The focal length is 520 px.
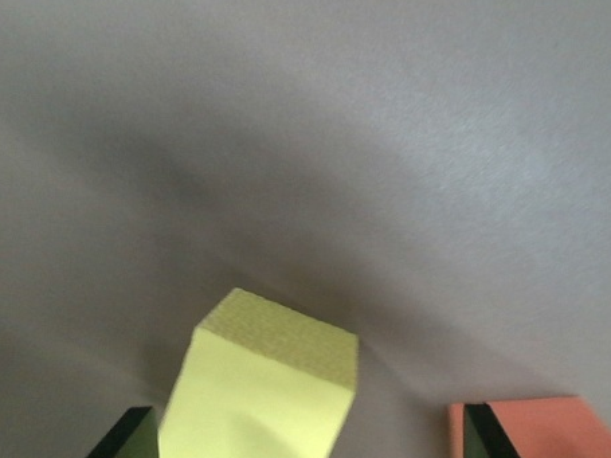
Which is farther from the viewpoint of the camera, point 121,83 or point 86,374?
point 86,374

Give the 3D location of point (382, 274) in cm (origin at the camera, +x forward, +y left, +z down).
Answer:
(22.5, -3.3, 2.0)

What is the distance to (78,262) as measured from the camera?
24.1 cm

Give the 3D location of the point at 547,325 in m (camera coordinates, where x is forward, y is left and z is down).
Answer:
(0.219, -0.105, 0.042)

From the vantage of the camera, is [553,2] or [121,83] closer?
[553,2]

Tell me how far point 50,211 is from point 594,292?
0.792 feet

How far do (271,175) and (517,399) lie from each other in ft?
0.480

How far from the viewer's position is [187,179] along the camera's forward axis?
230 mm

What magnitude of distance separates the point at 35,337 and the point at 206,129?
12.6 centimetres

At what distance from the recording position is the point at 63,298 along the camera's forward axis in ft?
0.803

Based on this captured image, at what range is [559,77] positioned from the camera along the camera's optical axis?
20.5 cm

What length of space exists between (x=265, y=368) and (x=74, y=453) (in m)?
0.145

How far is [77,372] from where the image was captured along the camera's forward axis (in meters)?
0.249

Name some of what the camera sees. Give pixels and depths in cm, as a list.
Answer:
- yellow block [263, 429]: 16.9 cm

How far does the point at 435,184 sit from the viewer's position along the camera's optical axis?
0.217 metres

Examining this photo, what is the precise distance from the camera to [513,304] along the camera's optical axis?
0.720 ft

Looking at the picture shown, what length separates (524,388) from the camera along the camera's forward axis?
22.4cm
